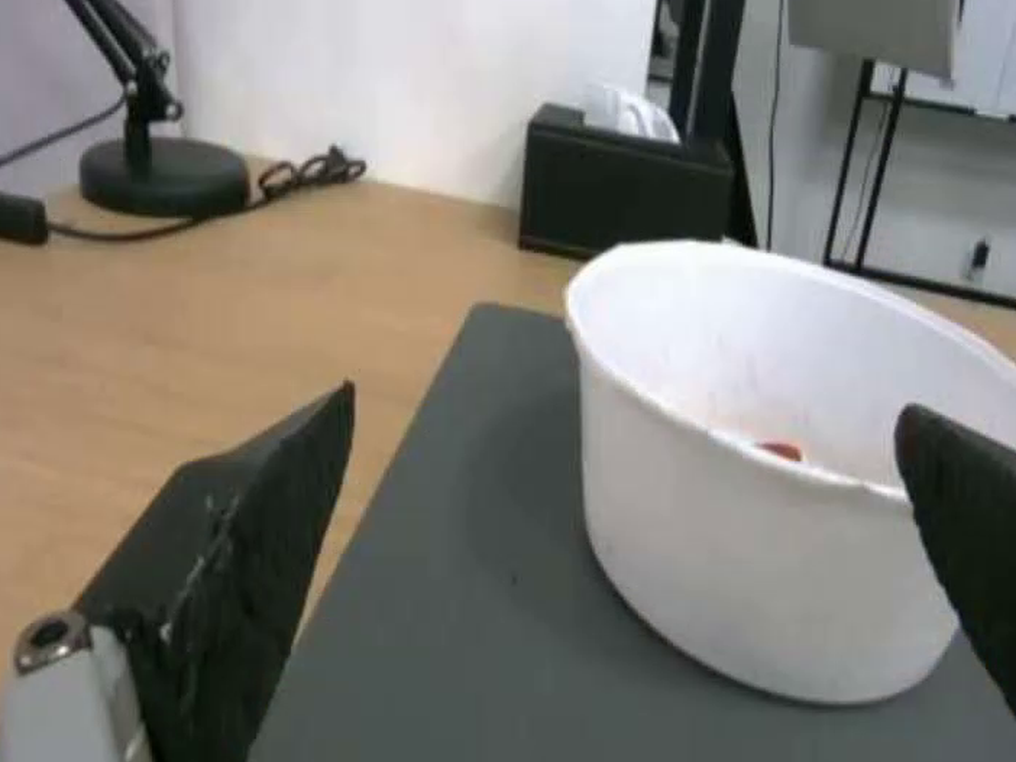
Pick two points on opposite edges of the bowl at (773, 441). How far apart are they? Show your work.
Actual span ≈ 21.3 cm
Edges: (651, 625), (876, 288)
Span in pixels = √((876 − 651)² + (625 − 288)²) = 405 px
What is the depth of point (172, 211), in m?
0.633
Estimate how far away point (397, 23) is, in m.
0.779
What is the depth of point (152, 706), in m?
0.074
